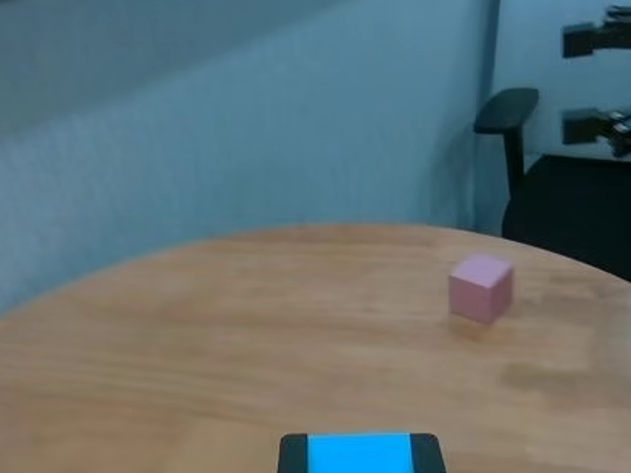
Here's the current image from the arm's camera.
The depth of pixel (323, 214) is 34 inches.
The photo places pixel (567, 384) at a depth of 13 inches.
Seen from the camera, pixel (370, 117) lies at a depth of 37 inches.
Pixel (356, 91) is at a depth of 35 inches.
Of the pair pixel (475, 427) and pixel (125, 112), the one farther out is pixel (125, 112).
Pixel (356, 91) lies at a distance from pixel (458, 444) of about 27 inches.
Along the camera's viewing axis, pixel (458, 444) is 12 inches out.
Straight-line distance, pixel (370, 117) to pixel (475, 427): 27 inches.
